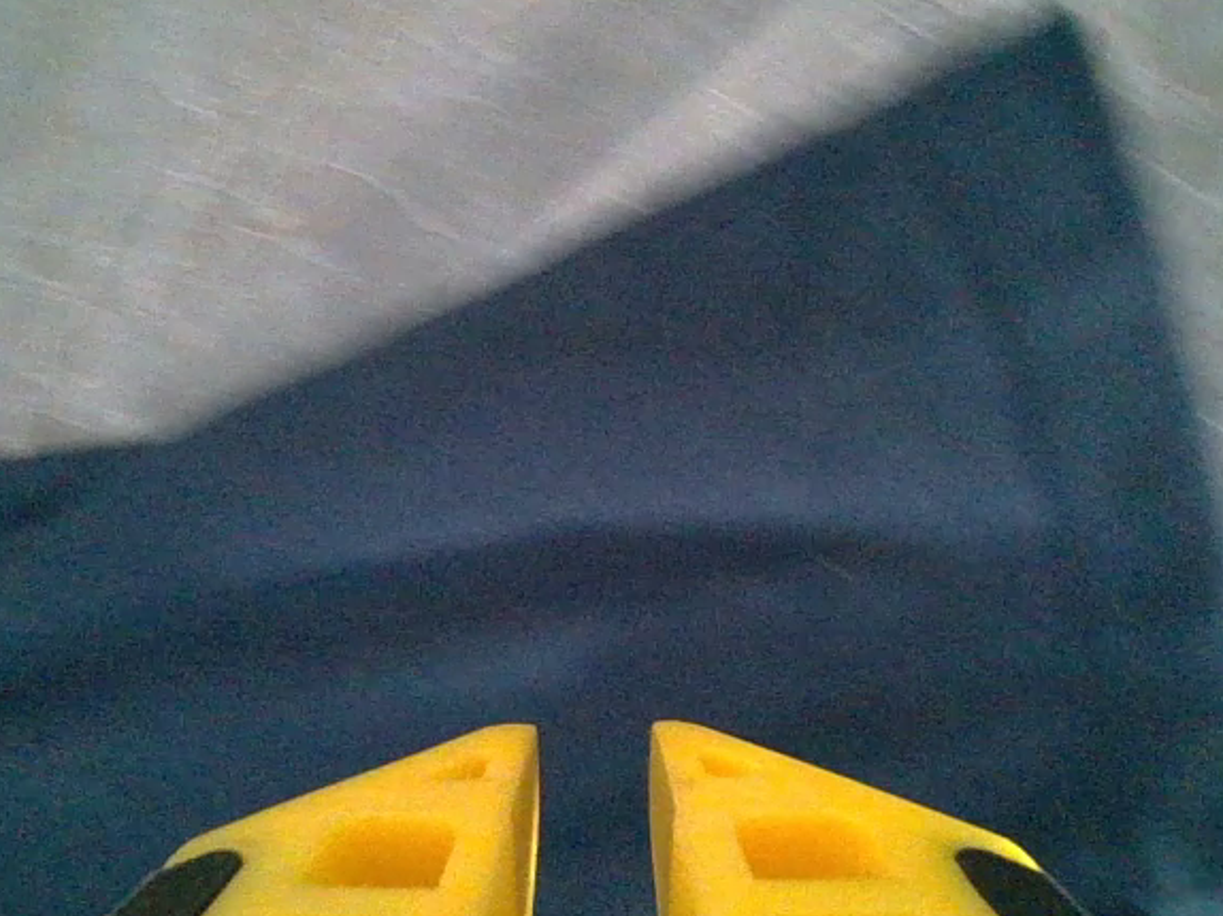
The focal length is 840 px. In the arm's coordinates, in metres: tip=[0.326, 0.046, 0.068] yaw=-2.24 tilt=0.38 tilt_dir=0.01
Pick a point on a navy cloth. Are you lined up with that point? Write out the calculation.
Navy cloth: at (819, 469)
Spot straight below the gripper: (669, 600)
Error right in the image ≈ 0.024 m
Error up in the image ≈ 0.024 m
Image right, in the arm's axes = (cos(yaw), sin(yaw)) = (cos(-2.24), sin(-2.24)) = (-0.620, -0.784)
Image up, in the arm's axes = (-sin(yaw), cos(yaw)) = (0.784, -0.620)
Move = error right × image right + error up × image up = 0.024 × (-0.620, -0.784) + 0.024 × (0.784, -0.620) = (0.004, -0.034) m
Goal = tip + move = (0.326, 0.046) + (0.004, -0.034) = (0.330, 0.012) m
Length of the move = √(0.004² + (-0.034)²) = 0.034 m
Lined up (within 0.02 m)? 0.034 ≥ 0.02, so no
